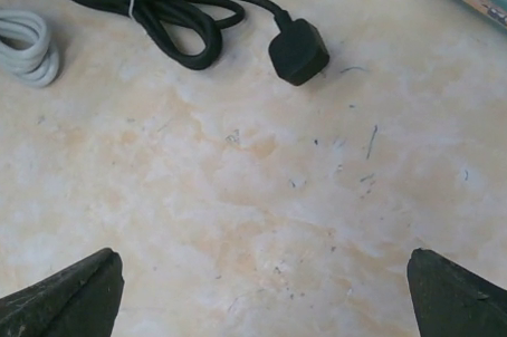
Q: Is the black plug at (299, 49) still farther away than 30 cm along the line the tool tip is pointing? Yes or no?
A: no
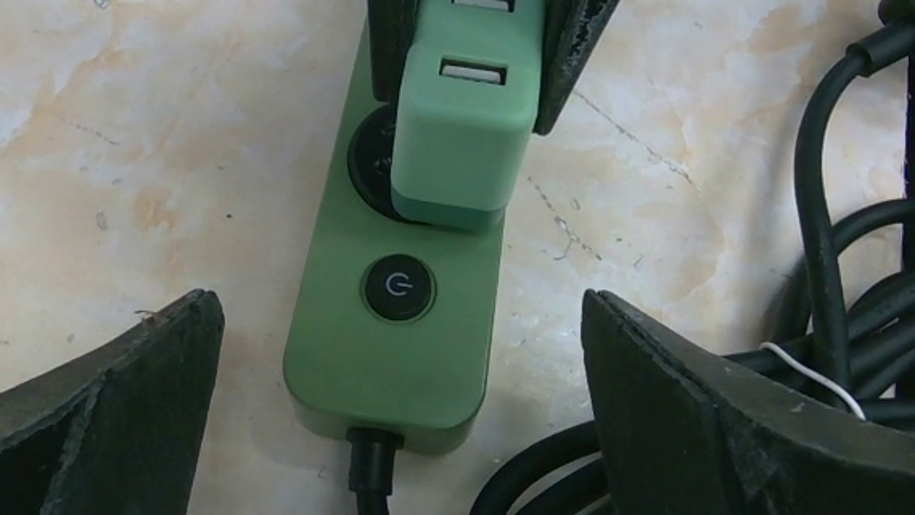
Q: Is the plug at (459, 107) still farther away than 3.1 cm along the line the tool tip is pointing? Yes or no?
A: no
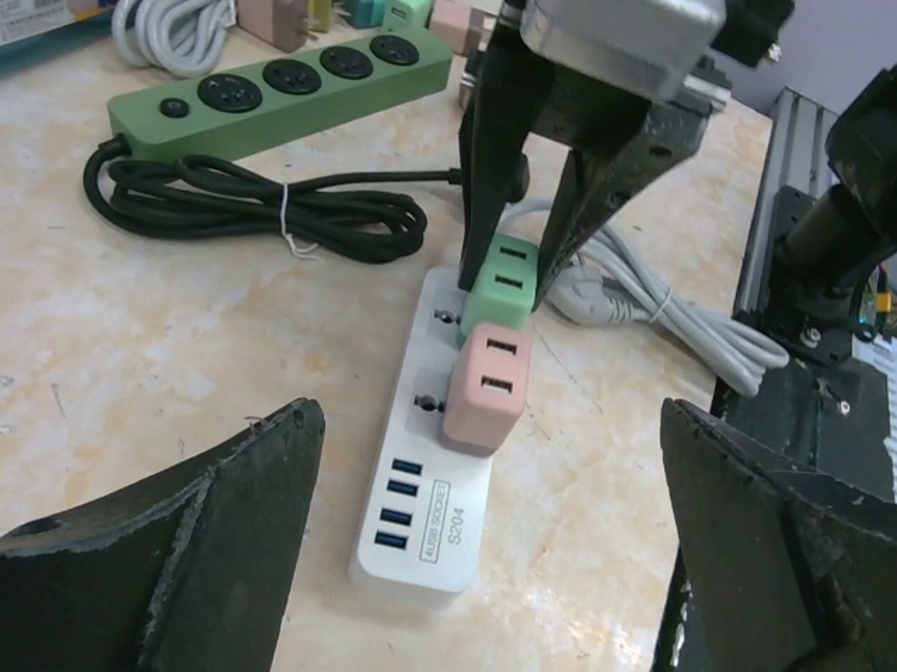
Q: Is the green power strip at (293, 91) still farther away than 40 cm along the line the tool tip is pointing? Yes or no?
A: no
